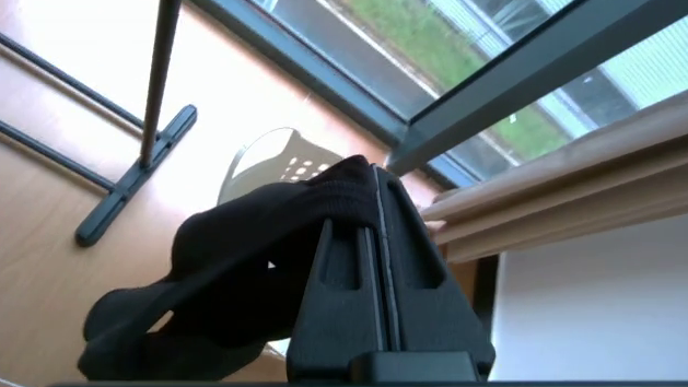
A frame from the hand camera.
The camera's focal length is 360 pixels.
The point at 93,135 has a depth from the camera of 72.6 cm.
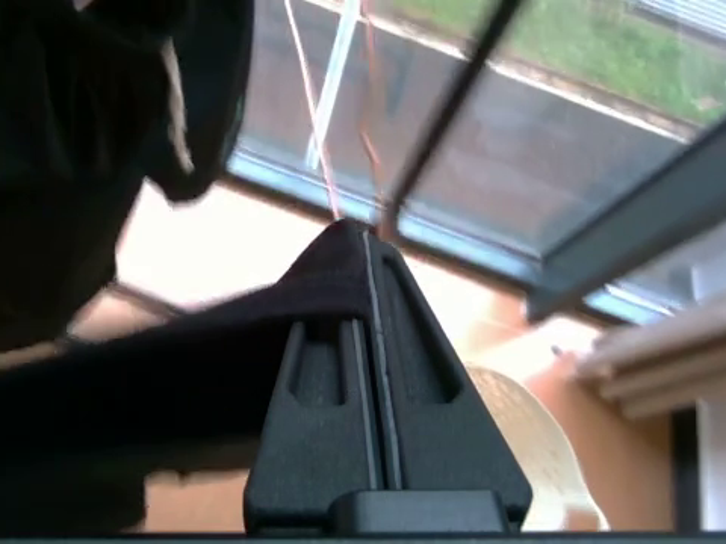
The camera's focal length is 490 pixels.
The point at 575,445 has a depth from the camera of 138.0 cm.
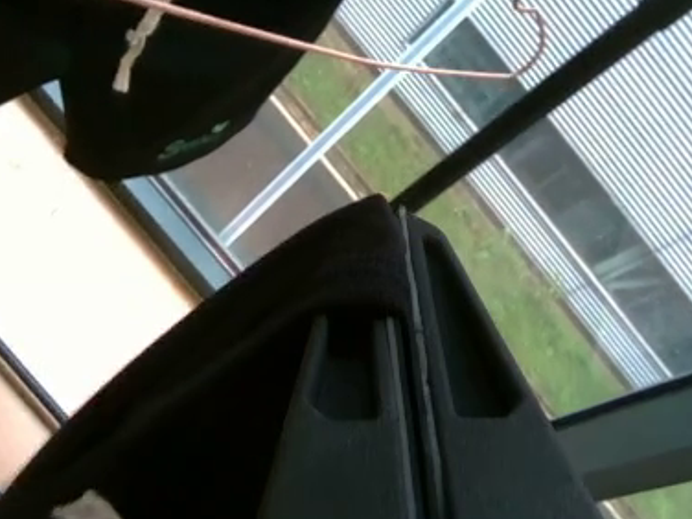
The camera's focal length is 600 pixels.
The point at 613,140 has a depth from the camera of 95.2 cm.
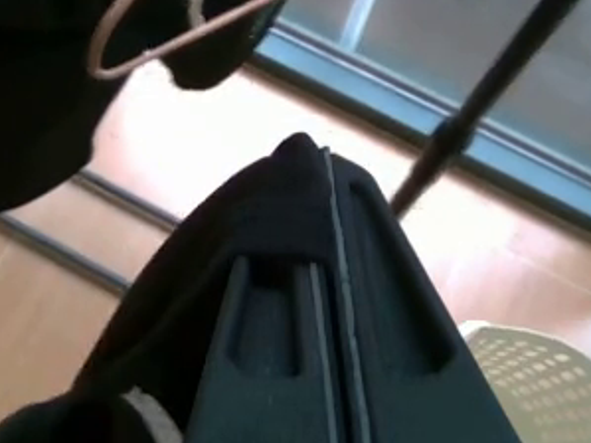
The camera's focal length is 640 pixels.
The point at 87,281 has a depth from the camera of 121.8 cm.
